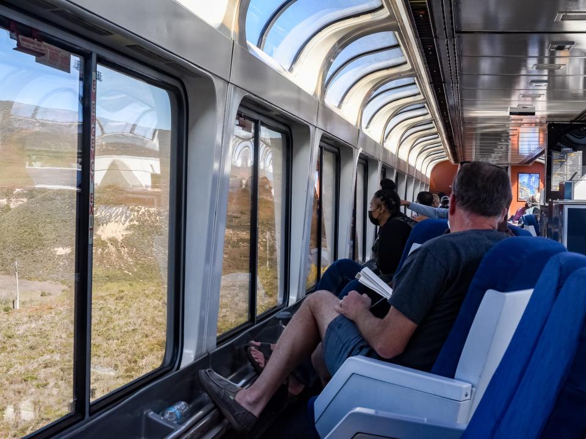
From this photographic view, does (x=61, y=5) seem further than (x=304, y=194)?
No

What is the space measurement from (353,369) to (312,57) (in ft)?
13.8

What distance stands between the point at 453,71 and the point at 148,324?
4935 millimetres

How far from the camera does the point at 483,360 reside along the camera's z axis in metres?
2.15

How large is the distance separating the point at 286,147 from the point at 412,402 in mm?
3827

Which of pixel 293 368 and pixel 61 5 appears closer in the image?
pixel 61 5

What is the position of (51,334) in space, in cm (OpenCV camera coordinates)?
(-103, 49, 259)

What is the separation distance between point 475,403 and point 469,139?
1301 centimetres

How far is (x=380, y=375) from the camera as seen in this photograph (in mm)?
2318

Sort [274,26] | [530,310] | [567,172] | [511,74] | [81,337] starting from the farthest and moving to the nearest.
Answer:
[567,172]
[511,74]
[274,26]
[81,337]
[530,310]

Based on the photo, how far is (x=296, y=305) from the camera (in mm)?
5898

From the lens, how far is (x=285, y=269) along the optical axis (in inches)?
234

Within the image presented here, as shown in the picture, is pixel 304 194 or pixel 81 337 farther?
pixel 304 194

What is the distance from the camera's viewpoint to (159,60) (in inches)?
123

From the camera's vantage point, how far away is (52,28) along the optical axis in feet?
8.09

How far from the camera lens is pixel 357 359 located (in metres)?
2.38

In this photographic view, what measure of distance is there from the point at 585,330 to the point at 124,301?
2.38 meters

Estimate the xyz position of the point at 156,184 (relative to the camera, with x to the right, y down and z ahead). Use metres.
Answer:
(-0.78, -0.20, 3.46)

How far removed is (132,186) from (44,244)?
29.2 inches

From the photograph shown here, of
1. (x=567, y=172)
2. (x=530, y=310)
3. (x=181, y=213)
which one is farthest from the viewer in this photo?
(x=567, y=172)

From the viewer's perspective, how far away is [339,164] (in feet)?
26.8

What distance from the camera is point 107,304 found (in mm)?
2975

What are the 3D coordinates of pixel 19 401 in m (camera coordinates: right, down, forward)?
(-1.08, 0.72, 2.40)
